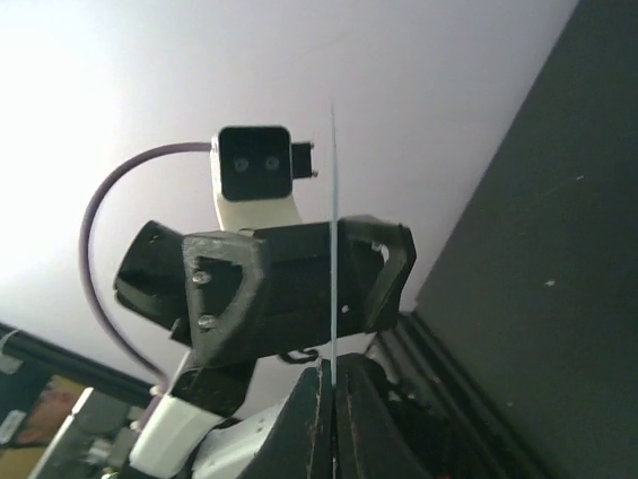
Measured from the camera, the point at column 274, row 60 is 25.2 inches away.
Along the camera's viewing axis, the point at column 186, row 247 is 8.5 inches out.
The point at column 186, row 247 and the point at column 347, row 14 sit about 21.4 inches from each other.
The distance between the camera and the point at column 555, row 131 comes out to 20.1 inches.
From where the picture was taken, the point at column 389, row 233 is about 7.9 inches away.
